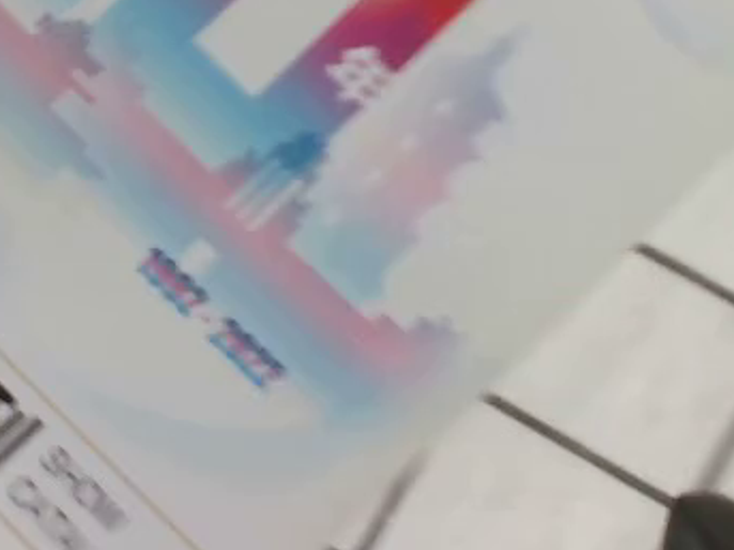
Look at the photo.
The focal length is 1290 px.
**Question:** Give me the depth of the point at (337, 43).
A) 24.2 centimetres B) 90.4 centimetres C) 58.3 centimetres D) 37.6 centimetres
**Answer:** A

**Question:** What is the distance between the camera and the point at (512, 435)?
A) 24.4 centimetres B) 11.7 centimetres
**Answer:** A

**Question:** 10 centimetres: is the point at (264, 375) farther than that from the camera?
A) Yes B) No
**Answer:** A

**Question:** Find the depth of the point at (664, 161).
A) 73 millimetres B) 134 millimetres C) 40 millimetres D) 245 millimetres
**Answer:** D

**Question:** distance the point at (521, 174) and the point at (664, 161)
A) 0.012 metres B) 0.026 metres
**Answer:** B

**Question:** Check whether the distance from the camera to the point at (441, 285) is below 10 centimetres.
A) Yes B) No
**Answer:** B

